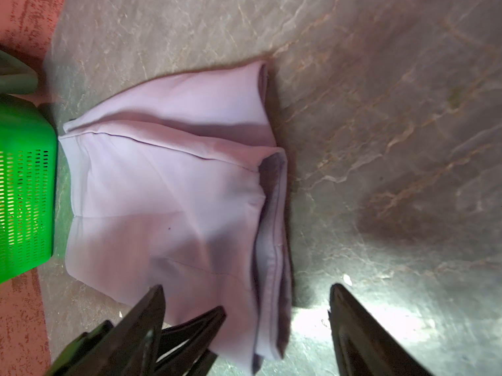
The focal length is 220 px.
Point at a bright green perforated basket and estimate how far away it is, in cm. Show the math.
Position in the image: (13, 191)
Opposite edges: (8, 279), (16, 97)
Size in the image = sqrt((16 - 8)^2 + (279 - 97)^2) = 182 px
True size: about 33.9 cm
Depth = focal length * true size / size in the image = 220 * 33.9 / 182 = 41.0 cm
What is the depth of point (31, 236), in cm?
45.0
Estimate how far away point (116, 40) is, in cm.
26.9
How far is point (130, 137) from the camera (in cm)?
22.1
